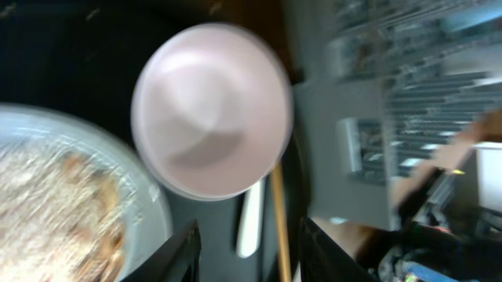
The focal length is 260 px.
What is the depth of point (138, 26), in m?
0.186
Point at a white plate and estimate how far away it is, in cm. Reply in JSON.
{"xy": [212, 109], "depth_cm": 22.2}
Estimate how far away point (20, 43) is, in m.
0.151
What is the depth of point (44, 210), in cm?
15.2
